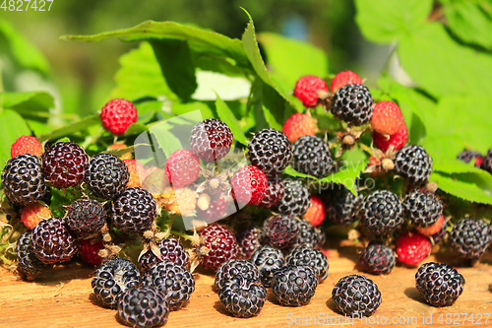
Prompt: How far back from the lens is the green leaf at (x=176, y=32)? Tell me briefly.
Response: The green leaf at (x=176, y=32) sits about 22.1 cm away.

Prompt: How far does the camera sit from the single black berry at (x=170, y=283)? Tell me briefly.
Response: Approximately 17.2 cm.

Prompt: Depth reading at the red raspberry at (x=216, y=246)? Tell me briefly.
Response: It's about 19.1 cm away.

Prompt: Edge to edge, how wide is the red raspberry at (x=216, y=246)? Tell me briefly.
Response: Just about 1.3 cm.

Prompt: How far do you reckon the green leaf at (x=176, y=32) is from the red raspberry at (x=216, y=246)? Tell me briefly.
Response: ~8.3 cm

